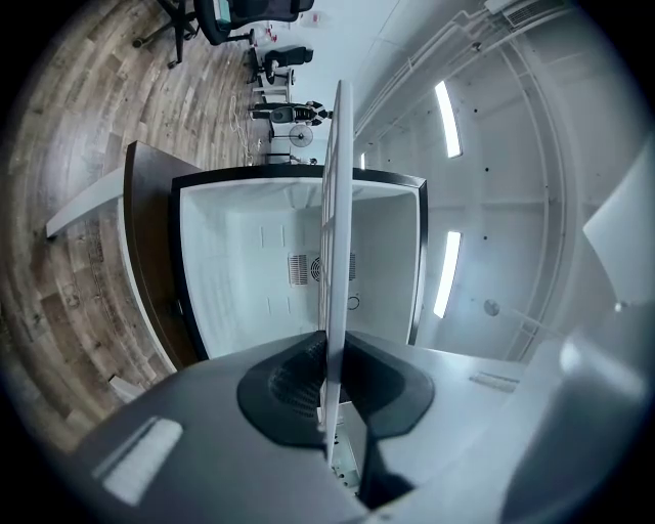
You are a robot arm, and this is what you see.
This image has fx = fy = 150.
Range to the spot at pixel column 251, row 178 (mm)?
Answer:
It's about 197 mm away.
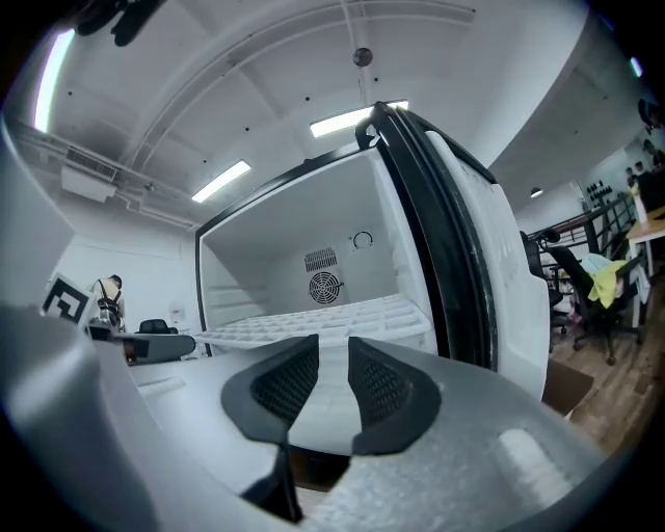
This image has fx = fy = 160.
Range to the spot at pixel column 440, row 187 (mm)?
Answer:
It's about 106 mm away.
